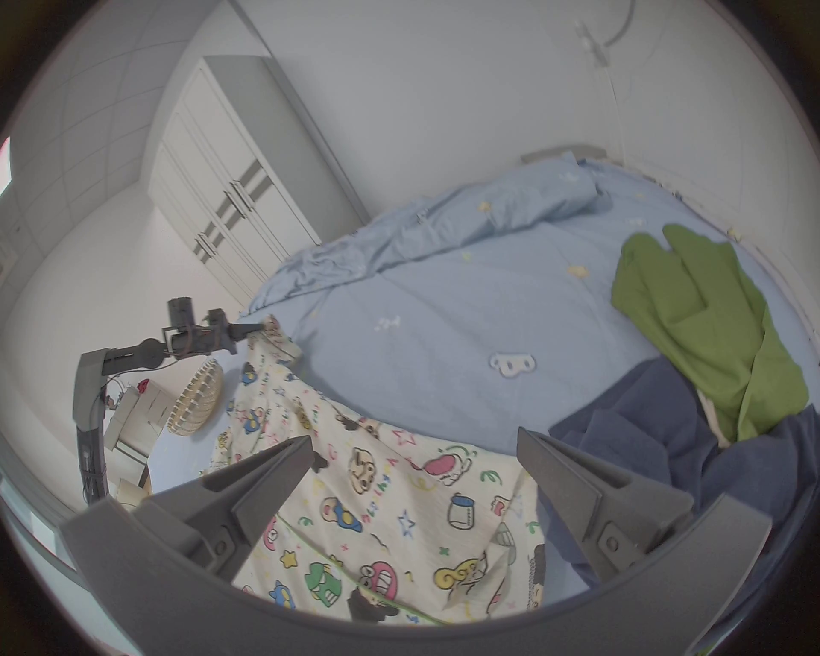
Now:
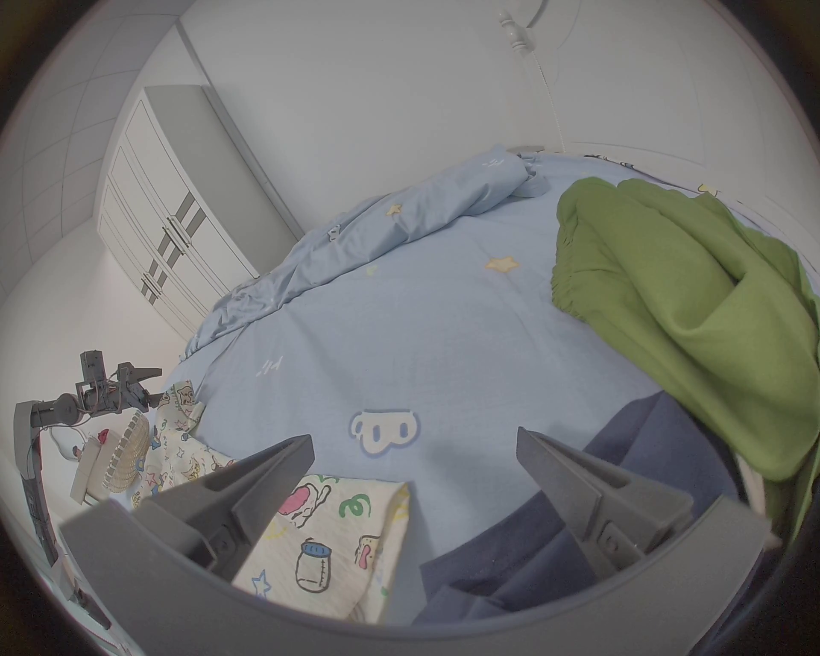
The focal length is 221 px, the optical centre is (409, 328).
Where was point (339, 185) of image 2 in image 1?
[402, 162]
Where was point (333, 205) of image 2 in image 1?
[394, 181]
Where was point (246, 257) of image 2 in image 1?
[310, 224]
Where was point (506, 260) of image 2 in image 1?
[580, 268]
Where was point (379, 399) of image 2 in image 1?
[506, 347]
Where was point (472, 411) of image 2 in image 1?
[566, 355]
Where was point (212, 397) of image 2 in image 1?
[316, 346]
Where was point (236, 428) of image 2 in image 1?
[367, 368]
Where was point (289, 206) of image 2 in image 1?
[350, 179]
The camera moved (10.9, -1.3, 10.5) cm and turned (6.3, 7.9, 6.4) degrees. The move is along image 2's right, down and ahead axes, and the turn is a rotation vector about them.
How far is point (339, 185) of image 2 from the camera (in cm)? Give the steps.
Match in image 1: (402, 162)
Lens distortion: too large to triangulate
Depth by eye ≈ 120.9 cm
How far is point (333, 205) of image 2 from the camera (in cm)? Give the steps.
Match in image 1: (394, 181)
Lens distortion: too large to triangulate
Depth by eye ≈ 129.9 cm
